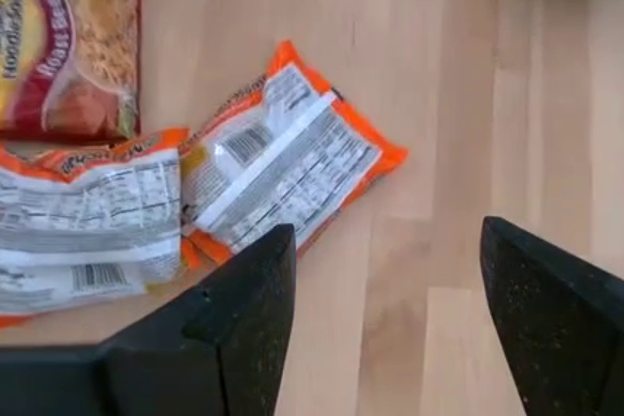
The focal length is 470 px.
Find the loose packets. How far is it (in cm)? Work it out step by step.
Location: (286, 168)
Endpoints: (201, 251), (344, 100)
Apparent size = √((344 − 201)² + (251 − 100)²) = 208 px
True size ≈ 14.8 cm
Depth = focal length × true size ÷ apparent size = 470 × 14.8 ÷ 208 = 33.4 cm
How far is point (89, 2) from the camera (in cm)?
31.5
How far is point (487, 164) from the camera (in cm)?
38.1
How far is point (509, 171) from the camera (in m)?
0.384
